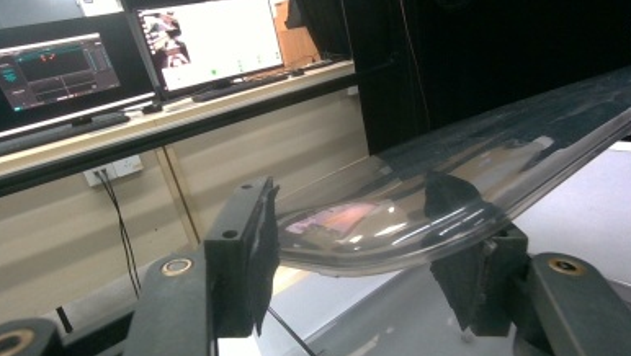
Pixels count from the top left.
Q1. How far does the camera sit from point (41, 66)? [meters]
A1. Around 1.297 meters

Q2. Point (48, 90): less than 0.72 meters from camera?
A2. No

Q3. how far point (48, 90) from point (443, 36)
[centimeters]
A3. Around 149.8 centimeters

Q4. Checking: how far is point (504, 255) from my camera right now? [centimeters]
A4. Around 7.0 centimeters

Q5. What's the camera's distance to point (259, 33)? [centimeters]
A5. Around 168.9 centimeters

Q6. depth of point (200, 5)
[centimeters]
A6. Around 152.7 centimeters

